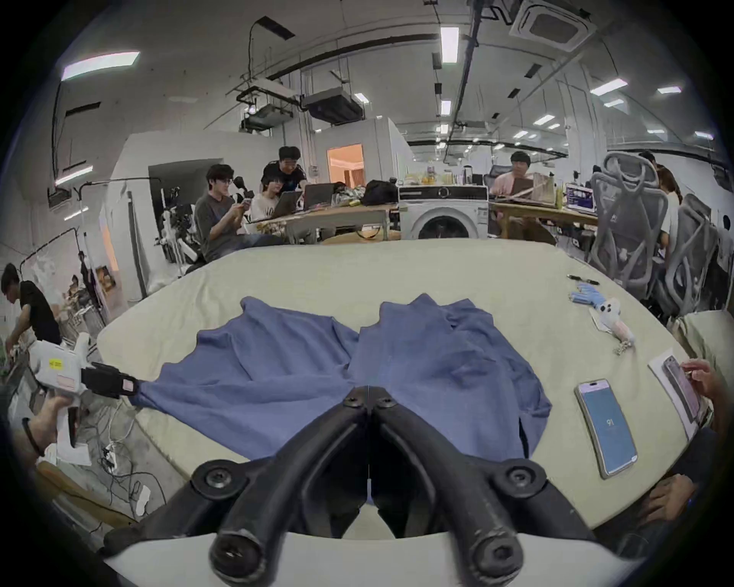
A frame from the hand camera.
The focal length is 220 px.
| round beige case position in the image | Not in view. |
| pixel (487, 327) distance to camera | 0.32 metres. |
